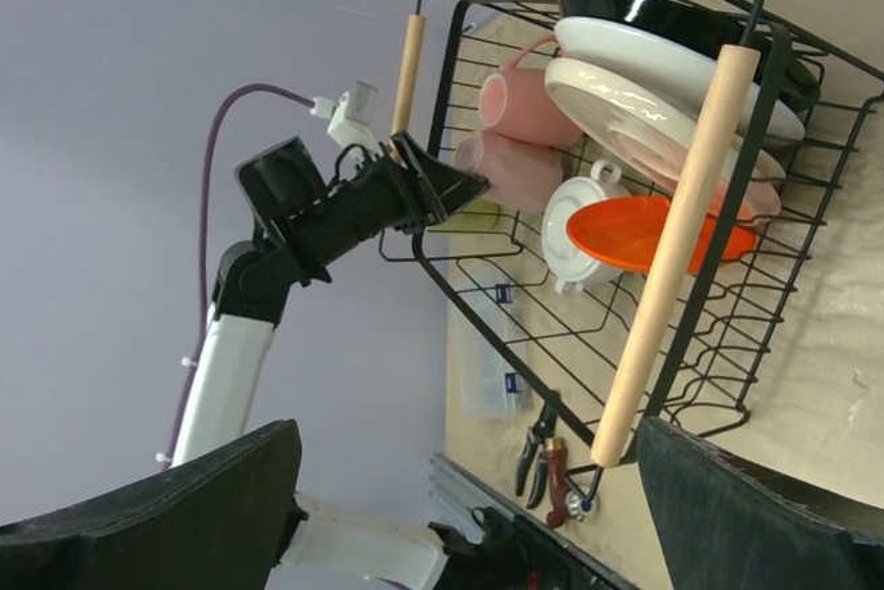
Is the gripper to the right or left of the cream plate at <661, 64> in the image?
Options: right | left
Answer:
left
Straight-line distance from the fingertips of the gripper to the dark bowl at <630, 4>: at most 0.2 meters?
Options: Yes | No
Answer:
No
